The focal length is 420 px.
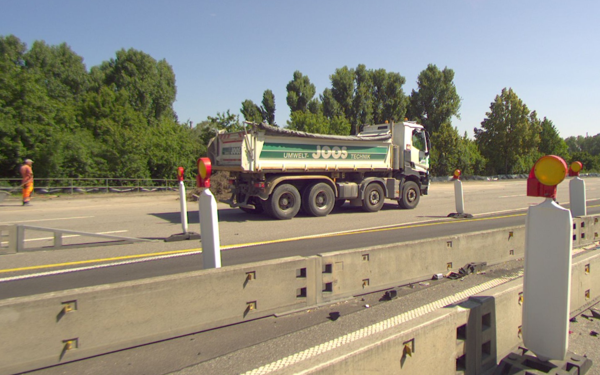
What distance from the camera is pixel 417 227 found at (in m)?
10.8

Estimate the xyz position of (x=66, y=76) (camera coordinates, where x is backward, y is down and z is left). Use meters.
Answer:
(-54.29, -13.66, 29.58)

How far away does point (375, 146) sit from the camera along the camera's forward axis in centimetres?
1470

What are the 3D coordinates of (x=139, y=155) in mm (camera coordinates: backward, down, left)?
(-31933, -2346, 11937)

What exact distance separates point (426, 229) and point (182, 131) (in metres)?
29.3

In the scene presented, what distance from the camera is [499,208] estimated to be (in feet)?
52.0

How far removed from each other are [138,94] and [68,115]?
21.1 m

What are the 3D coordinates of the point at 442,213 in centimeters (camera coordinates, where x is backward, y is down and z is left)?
(-1407, 88, -493)

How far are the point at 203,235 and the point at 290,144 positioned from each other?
4346mm

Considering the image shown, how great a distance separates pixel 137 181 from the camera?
97.5 feet

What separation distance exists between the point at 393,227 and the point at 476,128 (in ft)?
174

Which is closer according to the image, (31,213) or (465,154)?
(31,213)

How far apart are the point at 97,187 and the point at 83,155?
212 cm

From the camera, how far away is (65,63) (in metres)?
57.5

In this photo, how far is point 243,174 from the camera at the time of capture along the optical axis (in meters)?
13.2

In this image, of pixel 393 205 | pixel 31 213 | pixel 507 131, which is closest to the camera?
pixel 31 213

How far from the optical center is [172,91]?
68.4 meters

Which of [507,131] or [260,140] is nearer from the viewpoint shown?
[260,140]

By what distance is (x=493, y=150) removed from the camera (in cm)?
5385

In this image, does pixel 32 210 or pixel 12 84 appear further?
pixel 12 84

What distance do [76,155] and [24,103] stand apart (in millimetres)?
4810

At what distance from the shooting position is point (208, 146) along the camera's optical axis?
45.0ft

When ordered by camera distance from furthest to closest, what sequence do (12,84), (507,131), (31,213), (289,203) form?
1. (507,131)
2. (12,84)
3. (31,213)
4. (289,203)
